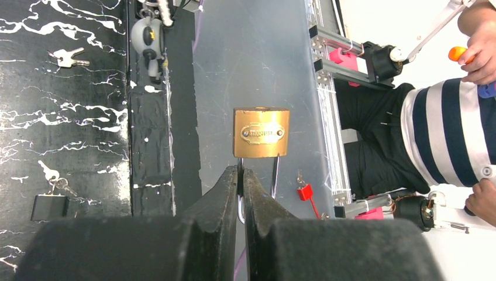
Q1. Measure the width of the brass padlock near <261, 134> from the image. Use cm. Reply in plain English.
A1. From the image, the width of the brass padlock near <261, 134> is estimated at 3.0 centimeters.

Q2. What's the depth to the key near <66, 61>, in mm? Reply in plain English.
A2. Looking through the camera, the key near <66, 61> is about 369 millimeters away.

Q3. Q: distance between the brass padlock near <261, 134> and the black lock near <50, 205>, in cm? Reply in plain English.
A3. The direct distance between the brass padlock near <261, 134> and the black lock near <50, 205> works out to 32.6 centimeters.

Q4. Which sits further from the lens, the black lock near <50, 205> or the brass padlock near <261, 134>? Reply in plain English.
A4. Of the brass padlock near <261, 134> and the black lock near <50, 205>, the more distant from the viewpoint is the black lock.

